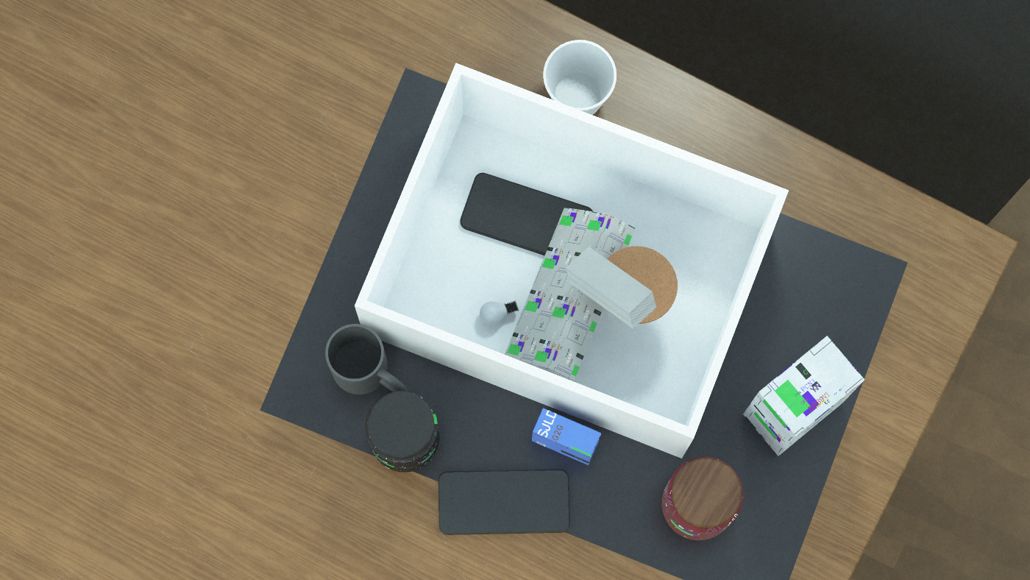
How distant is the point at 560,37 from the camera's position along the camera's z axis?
2810 millimetres

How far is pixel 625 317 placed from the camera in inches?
101.40

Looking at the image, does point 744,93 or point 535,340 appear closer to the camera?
point 535,340

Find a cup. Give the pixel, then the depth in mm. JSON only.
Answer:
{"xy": [580, 75], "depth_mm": 2796}

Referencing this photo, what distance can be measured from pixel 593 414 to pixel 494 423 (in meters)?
0.133

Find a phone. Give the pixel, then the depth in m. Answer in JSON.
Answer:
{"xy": [513, 213], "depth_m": 2.754}

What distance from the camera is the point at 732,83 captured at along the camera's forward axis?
342.2 cm

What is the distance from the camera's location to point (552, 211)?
275.5 cm

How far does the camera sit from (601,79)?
277.3 cm

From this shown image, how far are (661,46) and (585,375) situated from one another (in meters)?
0.848

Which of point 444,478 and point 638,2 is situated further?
point 638,2

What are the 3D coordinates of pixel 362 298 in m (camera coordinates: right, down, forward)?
(-0.168, 0.009, 2.571)

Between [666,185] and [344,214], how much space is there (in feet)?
1.257

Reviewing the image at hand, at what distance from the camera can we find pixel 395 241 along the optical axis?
8.582 feet

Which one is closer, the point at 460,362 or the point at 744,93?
the point at 460,362

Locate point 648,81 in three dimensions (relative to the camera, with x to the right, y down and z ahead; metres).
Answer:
(0.160, -0.251, 2.799)

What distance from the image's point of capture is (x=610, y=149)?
268.3 centimetres

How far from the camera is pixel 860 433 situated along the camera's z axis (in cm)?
271.6

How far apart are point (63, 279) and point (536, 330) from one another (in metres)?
0.565
